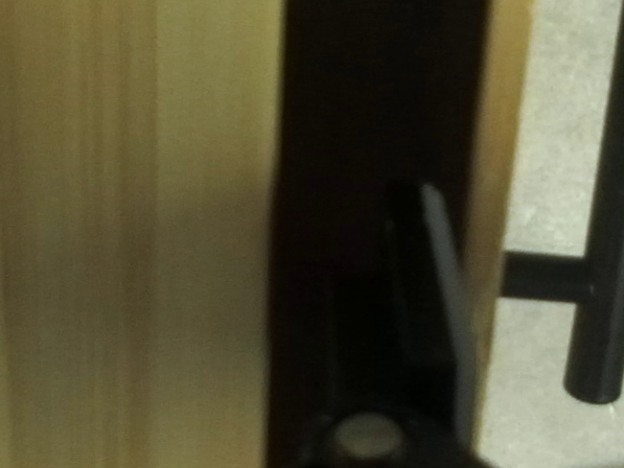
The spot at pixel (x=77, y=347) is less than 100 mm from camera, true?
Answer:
no
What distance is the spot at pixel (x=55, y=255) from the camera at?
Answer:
157 mm
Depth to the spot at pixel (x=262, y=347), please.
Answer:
157 mm
